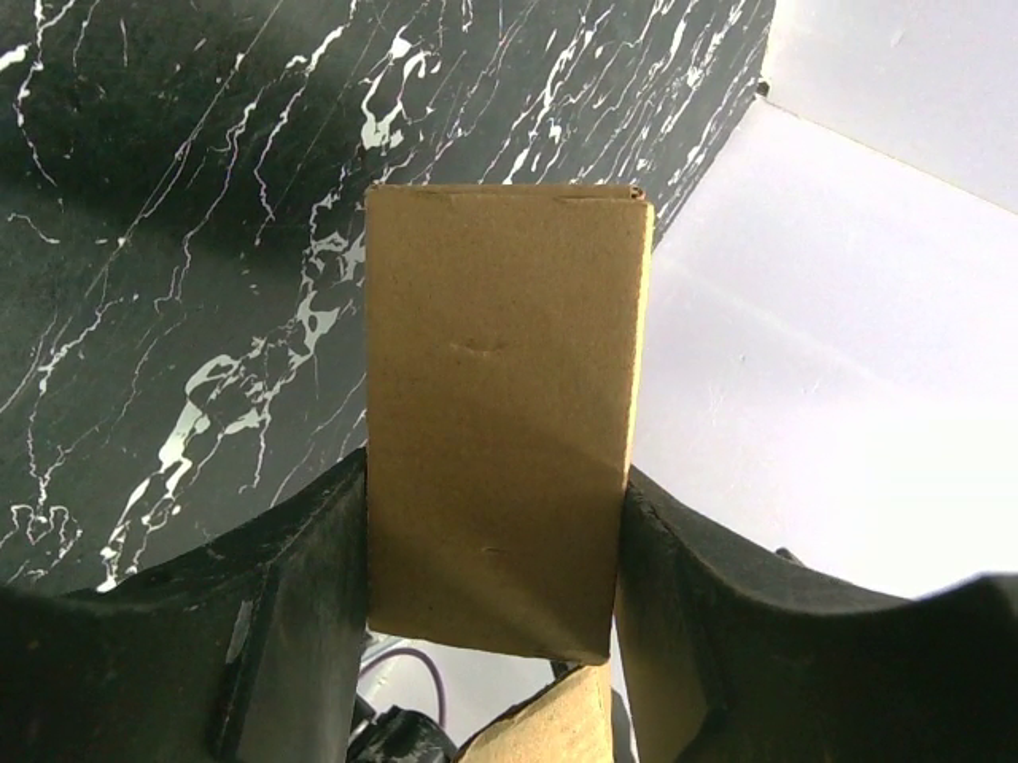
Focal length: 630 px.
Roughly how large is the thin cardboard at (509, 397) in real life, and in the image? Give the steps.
True span ≈ 9.0 cm
Edge pixels: (509, 186), (509, 652)
Span in pixels = 652 - 186 = 466 px
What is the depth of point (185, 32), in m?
0.15
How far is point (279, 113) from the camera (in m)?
0.19
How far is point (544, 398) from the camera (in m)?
0.11
